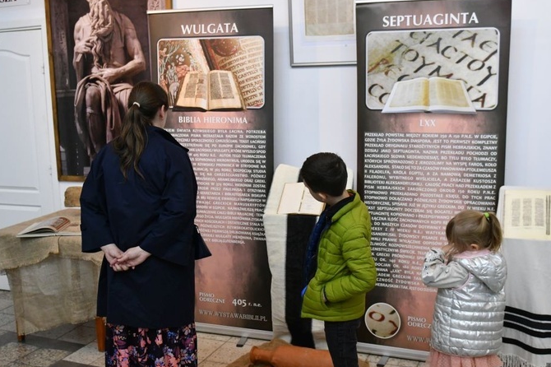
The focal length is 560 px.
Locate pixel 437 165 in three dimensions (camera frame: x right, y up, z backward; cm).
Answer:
(86, 9, -291)

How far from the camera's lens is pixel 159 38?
11.2 feet

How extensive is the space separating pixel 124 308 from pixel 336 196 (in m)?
0.93

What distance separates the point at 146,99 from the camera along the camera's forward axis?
2.13 m

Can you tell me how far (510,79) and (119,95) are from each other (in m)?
2.49

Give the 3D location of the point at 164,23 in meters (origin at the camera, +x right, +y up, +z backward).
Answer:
(-0.68, 0.97, -3.40)

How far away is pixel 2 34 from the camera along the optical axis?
4.27m

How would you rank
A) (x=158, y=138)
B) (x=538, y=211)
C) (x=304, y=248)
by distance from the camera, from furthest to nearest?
1. (x=304, y=248)
2. (x=538, y=211)
3. (x=158, y=138)

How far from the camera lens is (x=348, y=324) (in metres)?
2.15

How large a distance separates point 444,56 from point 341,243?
132 cm

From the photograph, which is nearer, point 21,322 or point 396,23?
point 396,23

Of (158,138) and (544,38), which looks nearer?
(158,138)

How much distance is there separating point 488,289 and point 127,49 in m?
2.79

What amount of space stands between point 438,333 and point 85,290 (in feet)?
6.77

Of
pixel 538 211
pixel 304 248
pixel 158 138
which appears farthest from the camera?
pixel 304 248

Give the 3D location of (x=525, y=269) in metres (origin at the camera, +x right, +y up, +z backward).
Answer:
(1.16, -0.40, -2.55)

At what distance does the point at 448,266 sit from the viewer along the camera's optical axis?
7.03ft

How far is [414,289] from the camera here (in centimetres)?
304

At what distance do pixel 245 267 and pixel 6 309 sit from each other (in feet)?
6.46

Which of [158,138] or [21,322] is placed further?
[21,322]

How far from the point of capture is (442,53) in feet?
9.25

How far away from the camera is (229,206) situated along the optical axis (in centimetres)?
340

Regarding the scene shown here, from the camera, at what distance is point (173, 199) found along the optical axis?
209 centimetres
